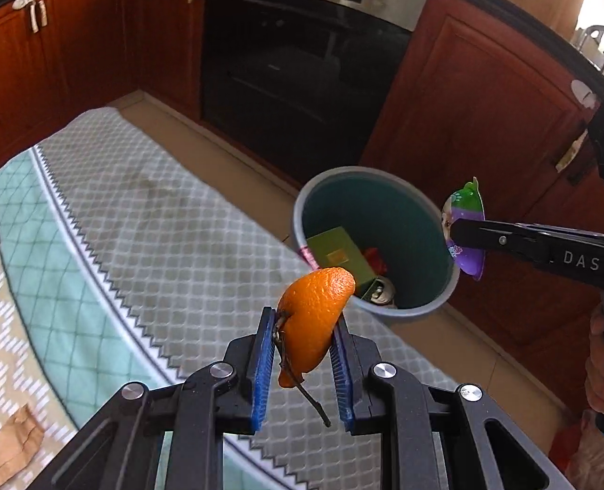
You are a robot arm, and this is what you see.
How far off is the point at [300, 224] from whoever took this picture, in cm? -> Roughly 33.1 cm.
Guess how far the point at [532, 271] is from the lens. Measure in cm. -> 50.4 cm or so.
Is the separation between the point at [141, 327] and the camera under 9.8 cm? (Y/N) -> N
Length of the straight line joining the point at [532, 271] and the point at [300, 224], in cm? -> About 56.0 cm.
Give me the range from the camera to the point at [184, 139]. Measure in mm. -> It's about 990 mm away.
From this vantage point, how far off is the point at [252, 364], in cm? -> The camera is 8.2 cm from the point at [252, 364].
